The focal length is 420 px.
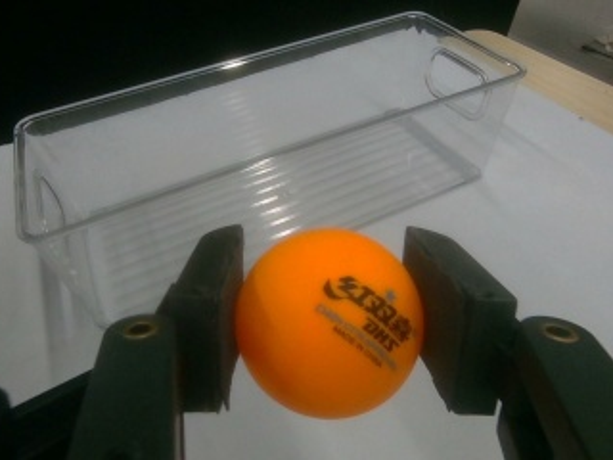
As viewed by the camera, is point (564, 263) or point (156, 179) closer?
point (564, 263)

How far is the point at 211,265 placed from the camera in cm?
7.0

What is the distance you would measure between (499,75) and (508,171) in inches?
2.70

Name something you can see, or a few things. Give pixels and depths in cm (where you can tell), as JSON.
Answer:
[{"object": "clear plastic bin", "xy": [263, 163]}, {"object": "desk", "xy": [598, 250], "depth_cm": 23.7}]

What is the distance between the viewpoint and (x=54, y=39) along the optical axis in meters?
0.794

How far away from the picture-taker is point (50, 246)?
0.520 feet

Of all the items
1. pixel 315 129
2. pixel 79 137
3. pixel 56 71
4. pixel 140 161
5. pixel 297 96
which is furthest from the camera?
pixel 56 71

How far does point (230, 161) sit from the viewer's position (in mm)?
290

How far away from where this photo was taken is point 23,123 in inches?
8.11

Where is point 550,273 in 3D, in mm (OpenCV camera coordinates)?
(130, 23, 228)

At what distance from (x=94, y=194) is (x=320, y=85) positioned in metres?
0.165

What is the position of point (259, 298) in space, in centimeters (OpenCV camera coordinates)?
(-0.8, 1.2, 7.1)

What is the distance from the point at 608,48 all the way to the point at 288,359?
89.64 inches

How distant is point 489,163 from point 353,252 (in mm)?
248

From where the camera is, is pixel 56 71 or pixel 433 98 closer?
pixel 433 98

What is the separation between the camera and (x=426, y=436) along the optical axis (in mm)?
174

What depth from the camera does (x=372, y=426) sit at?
17.6 cm

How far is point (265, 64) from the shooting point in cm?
25.4
